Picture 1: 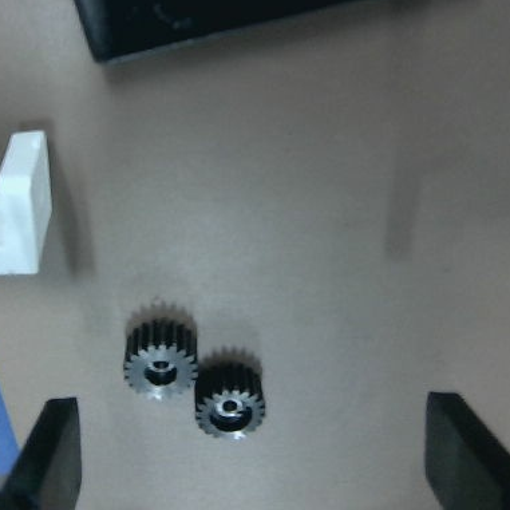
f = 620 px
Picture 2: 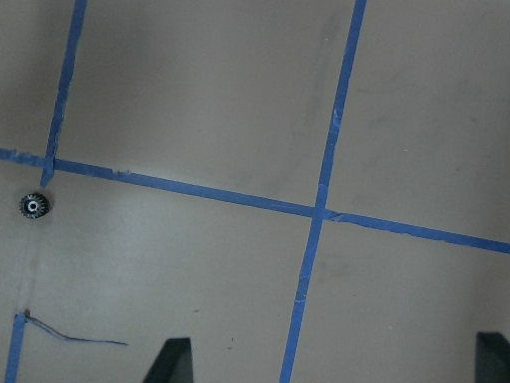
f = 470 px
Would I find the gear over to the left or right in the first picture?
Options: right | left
left
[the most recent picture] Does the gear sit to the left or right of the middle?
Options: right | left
left
